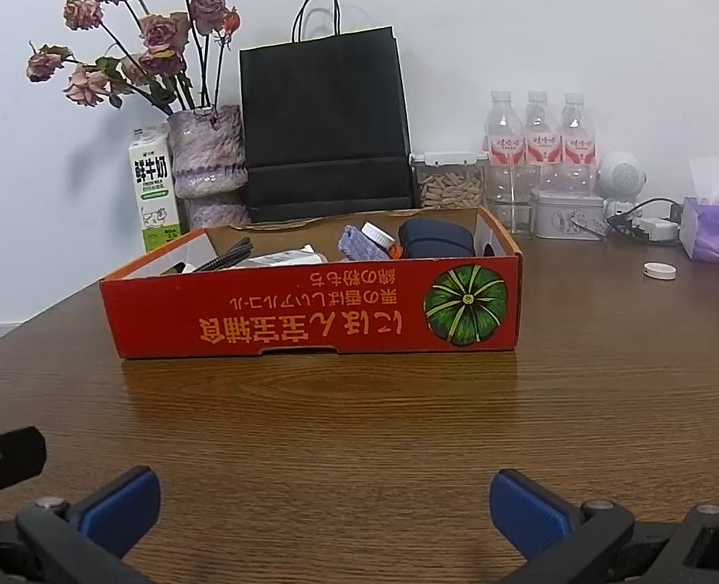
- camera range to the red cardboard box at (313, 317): 364 mm
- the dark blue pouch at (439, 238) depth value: 452 mm
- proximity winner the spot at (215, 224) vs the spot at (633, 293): the spot at (633, 293)
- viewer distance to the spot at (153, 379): 360 mm
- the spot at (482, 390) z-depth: 308 mm
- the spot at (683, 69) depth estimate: 705 mm
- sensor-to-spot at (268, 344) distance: 377 mm
